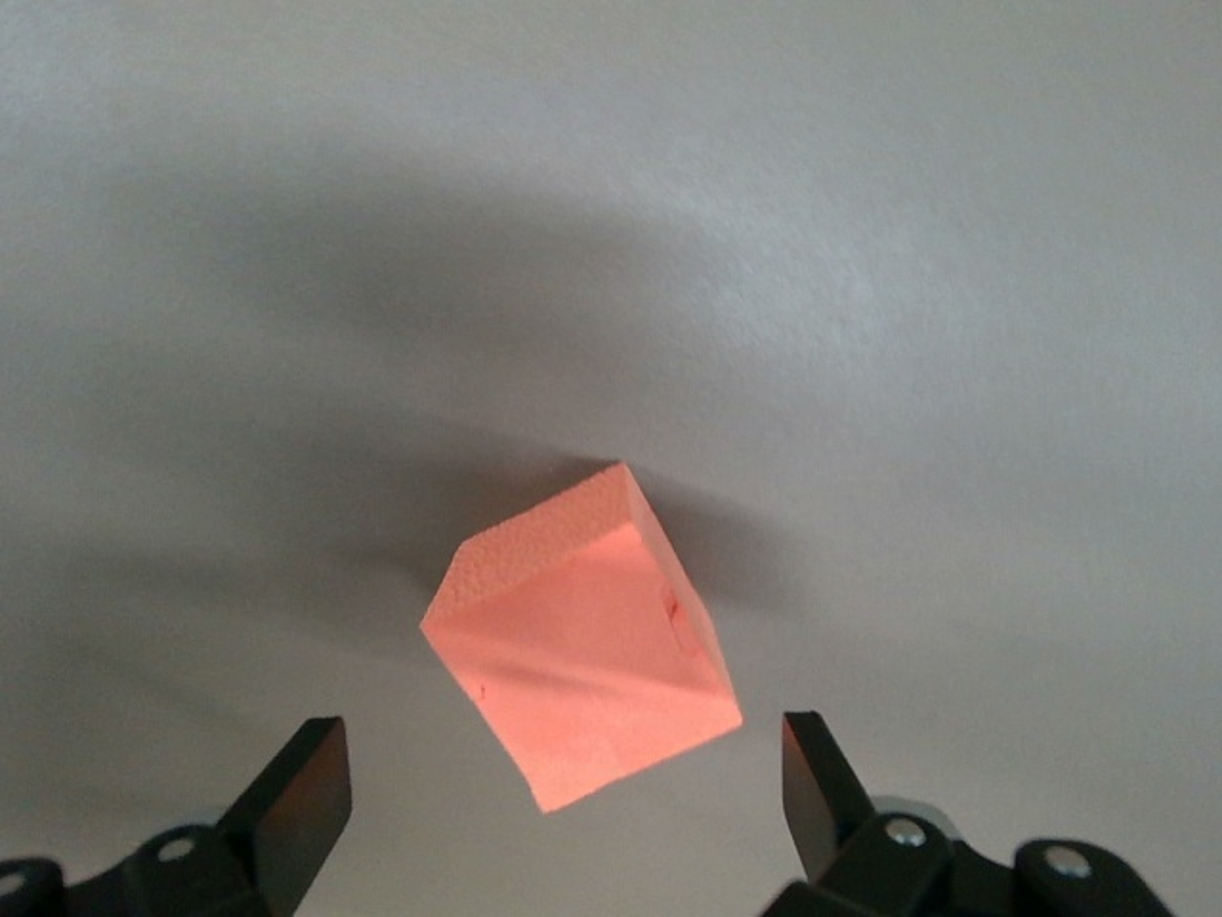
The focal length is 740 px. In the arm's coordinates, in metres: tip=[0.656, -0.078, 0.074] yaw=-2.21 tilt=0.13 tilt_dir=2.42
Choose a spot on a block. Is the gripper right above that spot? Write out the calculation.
Block: at (583, 640)
Going straight down, the gripper lands at: (572, 678)
Error right in the image ≈ 0.003 m
Error up in the image ≈ 0.011 m
Image right, in the arm's axes = (cos(yaw), sin(yaw)) = (cos(-2.21), sin(-2.21)) = (-0.597, -0.803)
Image up, in the arm's axes = (-sin(yaw), cos(yaw)) = (0.803, -0.597)
Move = error right · image right + error up · image up = 0.003 · (-0.597, -0.803) + 0.011 · (0.803, -0.597) = (0.007, -0.009) m
New position = tip + move = (0.656, -0.078) + (0.007, -0.009) = (0.663, -0.087) m
Length of the move = √(0.007² + (-0.009)²) = 0.011 m
Lined up (within 0.02 m)? 0.011 < 0.02, so yes
